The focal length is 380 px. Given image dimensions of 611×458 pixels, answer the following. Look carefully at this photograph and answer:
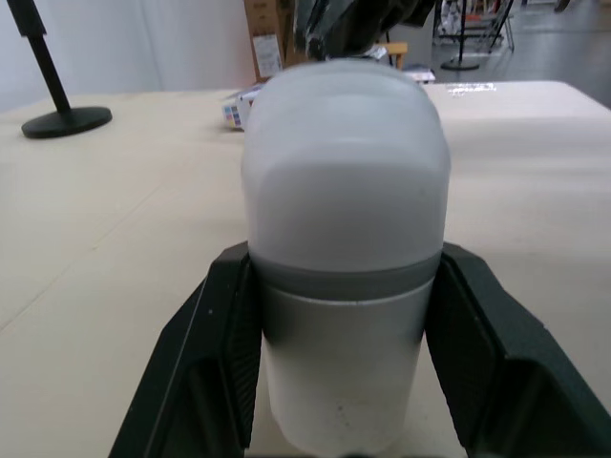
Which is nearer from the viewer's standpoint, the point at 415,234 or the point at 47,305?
the point at 415,234

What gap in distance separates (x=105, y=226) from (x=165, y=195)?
2.07 inches

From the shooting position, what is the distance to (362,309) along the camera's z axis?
71 mm

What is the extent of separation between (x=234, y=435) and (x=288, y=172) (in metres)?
0.049

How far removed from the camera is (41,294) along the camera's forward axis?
0.205 meters

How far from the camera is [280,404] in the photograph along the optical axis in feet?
0.318

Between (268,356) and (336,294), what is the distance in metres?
0.033

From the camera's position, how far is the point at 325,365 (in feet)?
0.263

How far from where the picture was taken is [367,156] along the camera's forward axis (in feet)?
0.210

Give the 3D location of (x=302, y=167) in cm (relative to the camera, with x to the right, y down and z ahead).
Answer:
(-0.1, -1.1, 6.5)

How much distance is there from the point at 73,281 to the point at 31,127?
35.8 centimetres

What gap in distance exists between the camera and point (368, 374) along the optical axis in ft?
0.267

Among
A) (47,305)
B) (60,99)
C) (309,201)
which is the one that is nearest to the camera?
(309,201)

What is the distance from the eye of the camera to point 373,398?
86 mm

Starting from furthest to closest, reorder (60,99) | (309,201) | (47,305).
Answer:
(60,99), (47,305), (309,201)

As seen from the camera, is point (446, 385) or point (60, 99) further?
point (60, 99)

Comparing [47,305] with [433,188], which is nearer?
[433,188]

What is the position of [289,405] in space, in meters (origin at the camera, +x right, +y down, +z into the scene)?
(-0.004, 0.043, 0.093)

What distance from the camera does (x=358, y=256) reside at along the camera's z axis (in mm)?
68

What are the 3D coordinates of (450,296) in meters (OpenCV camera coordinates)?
(0.028, 0.013, 0.074)

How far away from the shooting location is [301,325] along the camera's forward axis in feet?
0.250

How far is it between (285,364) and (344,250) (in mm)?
35

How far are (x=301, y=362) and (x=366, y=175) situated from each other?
0.044 m
